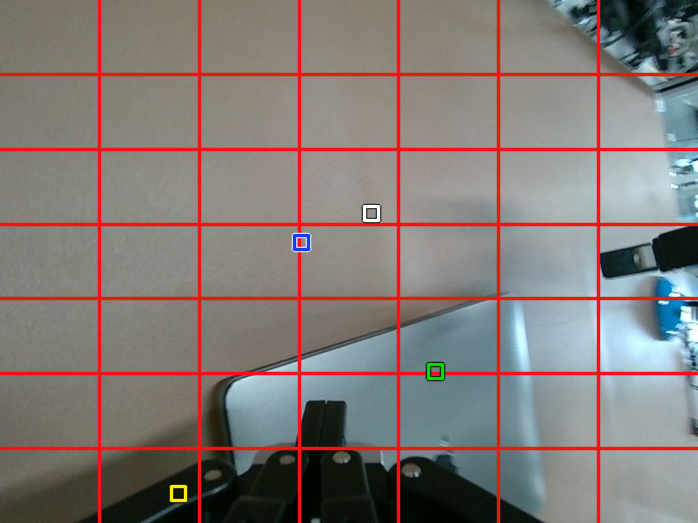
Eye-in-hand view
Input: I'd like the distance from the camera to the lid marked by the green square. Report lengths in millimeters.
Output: 327
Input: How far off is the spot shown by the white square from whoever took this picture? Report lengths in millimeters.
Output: 306
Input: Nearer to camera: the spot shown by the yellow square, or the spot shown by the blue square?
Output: spot shown by the yellow square
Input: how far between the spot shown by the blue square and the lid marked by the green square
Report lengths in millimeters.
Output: 151
